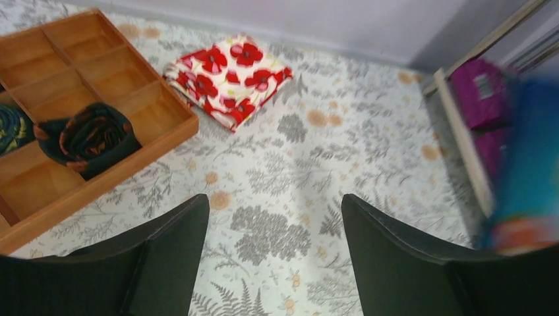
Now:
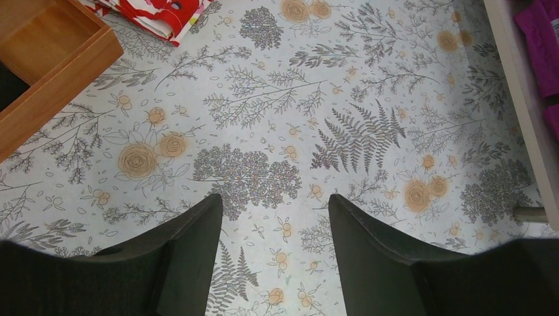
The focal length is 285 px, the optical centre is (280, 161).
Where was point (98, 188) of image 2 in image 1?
hidden
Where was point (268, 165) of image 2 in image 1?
[287, 226]
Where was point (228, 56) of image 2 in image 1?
[267, 144]
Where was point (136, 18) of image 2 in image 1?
[212, 113]
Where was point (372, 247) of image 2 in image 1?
on the gripper
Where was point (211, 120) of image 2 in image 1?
[249, 186]
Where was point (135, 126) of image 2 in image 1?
[196, 183]
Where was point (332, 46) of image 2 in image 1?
[342, 146]
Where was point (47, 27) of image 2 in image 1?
[154, 111]
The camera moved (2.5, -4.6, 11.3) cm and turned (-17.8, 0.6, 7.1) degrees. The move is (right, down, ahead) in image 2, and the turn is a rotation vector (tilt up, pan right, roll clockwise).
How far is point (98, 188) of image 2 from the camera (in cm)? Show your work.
Same point in image 1: hidden, so can't triangulate
Depth by eye ≈ 29.8 cm
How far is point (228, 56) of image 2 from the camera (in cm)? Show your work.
Same point in image 1: (267, 144)
Lens distortion: small
With the camera's turn undone = (267, 144) rotated by (17.8, -0.6, -7.1) degrees = (255, 53)
Disparity in x = 255 - 228 = 27 px
Pixels from centre = 255 - 280 = -25 px
Depth = (focal length * move right - pixels from centre * move ahead) / disparity = (285 * 2.5 - (-25) * 11.3) / 27 = (712.5 - (-282.5)) / 27 = 995 / 27 = 36.9 cm
